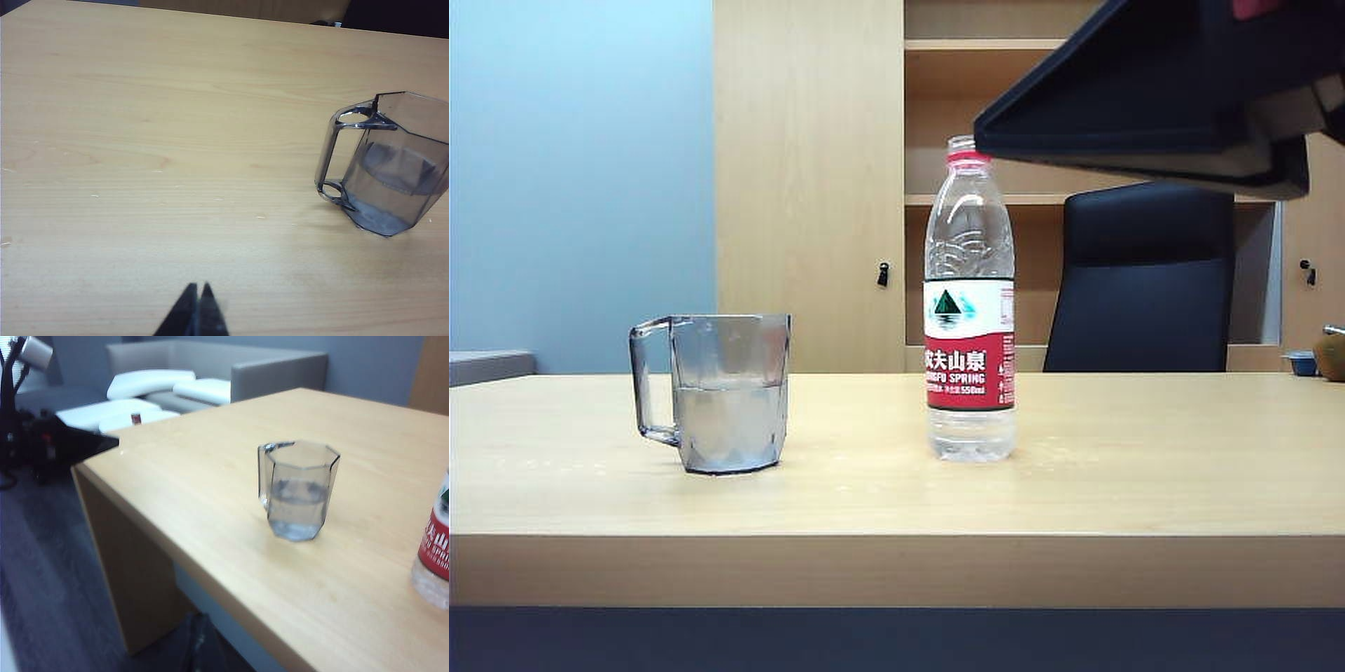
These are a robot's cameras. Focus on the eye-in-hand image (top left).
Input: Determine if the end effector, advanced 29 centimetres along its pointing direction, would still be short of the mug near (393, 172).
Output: Nope.
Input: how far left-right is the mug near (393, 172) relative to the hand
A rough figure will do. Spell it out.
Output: Thirteen centimetres right.
